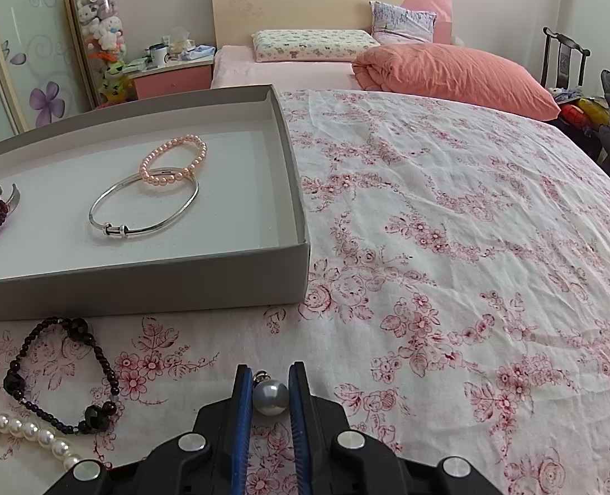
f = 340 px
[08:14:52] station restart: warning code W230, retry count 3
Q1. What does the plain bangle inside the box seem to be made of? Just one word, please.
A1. Metal

Q2. Estimate the camera's range to pixel x=291, y=288.
A2. 13.9 cm

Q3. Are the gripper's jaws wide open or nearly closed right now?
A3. Nearly closed

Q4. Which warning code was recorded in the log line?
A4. W230

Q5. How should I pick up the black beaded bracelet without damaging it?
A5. Lift it gently by a few beads and avoid pulling, so the string doesn't stretch or snap.

Q6. How far is pixel x=227, y=341 from me, looking through this camera?
A6. 13.5 cm

Q7. Calculate the distance from pixel x=70, y=373 to the pink floral cloth located at x=467, y=262.
A7. 20.4 cm

